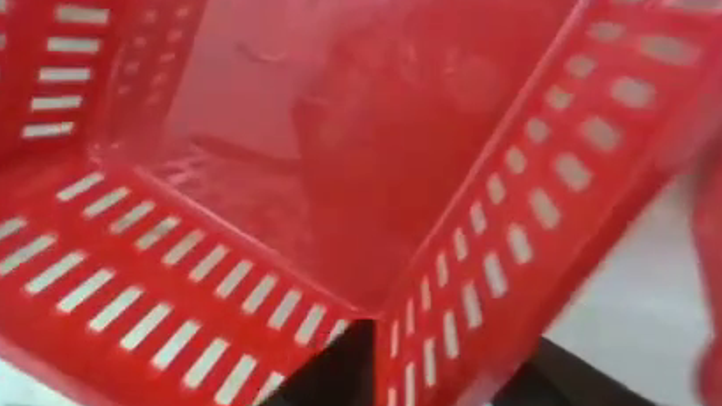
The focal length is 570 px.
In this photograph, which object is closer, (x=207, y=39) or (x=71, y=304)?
(x=71, y=304)

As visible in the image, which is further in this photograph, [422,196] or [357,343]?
[422,196]

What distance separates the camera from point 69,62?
12.8cm

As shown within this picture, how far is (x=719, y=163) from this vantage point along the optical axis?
0.115 m

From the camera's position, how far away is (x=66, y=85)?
0.130 metres

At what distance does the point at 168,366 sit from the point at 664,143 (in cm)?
9.6

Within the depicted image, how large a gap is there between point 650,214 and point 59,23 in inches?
5.23

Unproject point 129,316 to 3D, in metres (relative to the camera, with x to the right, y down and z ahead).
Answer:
(-0.047, 0.023, 0.116)

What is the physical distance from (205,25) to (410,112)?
0.050 metres

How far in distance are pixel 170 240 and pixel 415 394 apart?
71mm

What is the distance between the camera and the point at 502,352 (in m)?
0.081

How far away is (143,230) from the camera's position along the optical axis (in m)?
0.135

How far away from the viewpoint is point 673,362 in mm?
136

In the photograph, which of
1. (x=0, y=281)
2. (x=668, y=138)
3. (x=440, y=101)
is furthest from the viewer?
(x=440, y=101)

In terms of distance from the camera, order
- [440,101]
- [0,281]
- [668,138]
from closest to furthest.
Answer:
1. [668,138]
2. [0,281]
3. [440,101]

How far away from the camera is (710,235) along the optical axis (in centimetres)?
11.1

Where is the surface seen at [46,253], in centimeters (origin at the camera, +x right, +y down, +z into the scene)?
(-6.5, 1.1, 11.8)

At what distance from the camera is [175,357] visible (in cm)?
11.4

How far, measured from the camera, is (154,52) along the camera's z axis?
136 mm

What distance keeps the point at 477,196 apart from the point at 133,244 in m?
0.078

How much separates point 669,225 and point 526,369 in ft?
0.218

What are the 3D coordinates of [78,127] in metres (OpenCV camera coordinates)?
(-0.067, -0.018, 0.139)

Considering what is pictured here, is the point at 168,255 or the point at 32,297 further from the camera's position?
the point at 168,255
